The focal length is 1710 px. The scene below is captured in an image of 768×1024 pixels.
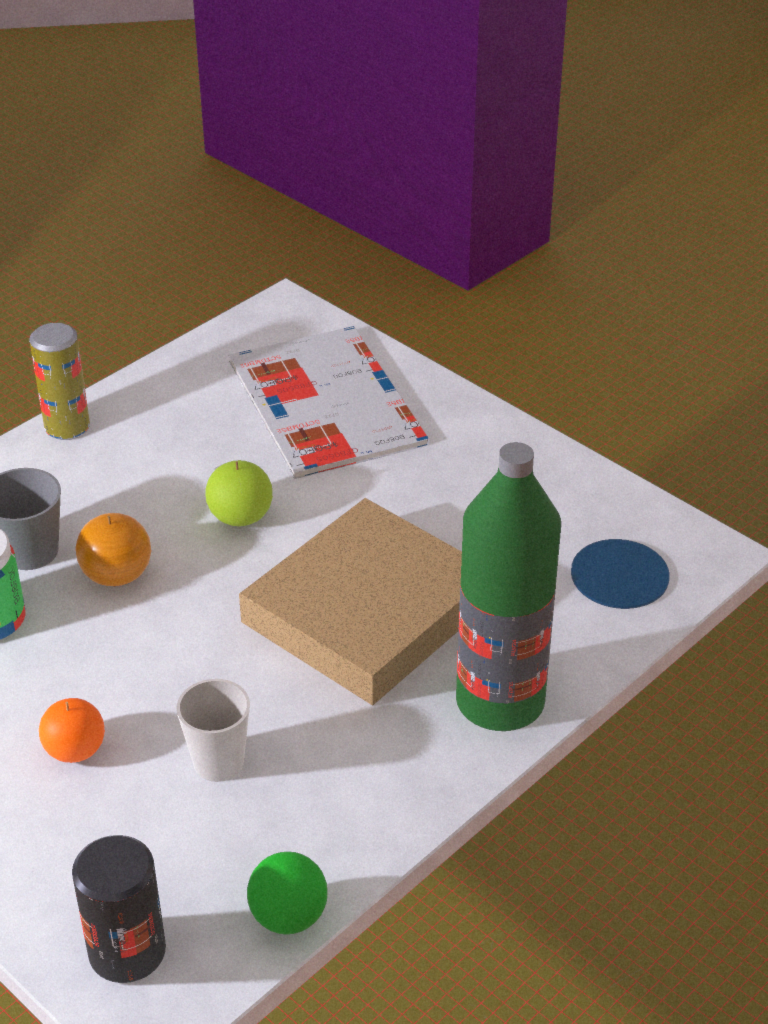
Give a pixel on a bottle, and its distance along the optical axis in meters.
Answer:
[507, 596], 1.530 meters

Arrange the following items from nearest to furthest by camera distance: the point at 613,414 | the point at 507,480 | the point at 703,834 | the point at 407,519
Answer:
1. the point at 507,480
2. the point at 407,519
3. the point at 703,834
4. the point at 613,414

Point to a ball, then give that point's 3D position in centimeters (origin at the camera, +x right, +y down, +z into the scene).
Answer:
(287,892), at (-8.1, 31.9, 143.2)

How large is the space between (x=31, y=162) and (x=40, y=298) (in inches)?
21.19

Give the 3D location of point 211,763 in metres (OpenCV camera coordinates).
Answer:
(-0.159, 0.232, 1.579)

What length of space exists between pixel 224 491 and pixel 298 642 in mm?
214

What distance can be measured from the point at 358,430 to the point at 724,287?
1.614 meters

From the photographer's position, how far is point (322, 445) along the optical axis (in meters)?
1.962

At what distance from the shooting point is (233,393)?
2053 mm

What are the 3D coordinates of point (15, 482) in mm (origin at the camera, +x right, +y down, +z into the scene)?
(-393, -32, 1824)

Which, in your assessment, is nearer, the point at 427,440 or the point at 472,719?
the point at 472,719

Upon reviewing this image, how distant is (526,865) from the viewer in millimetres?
2334

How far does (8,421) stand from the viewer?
3069 mm

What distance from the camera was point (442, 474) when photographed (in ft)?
6.361

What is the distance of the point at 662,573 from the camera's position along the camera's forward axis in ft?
5.939

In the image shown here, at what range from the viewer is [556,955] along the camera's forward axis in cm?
222.5

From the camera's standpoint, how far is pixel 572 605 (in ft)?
5.838

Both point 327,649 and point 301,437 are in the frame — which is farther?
point 301,437

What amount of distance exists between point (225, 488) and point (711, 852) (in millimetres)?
949
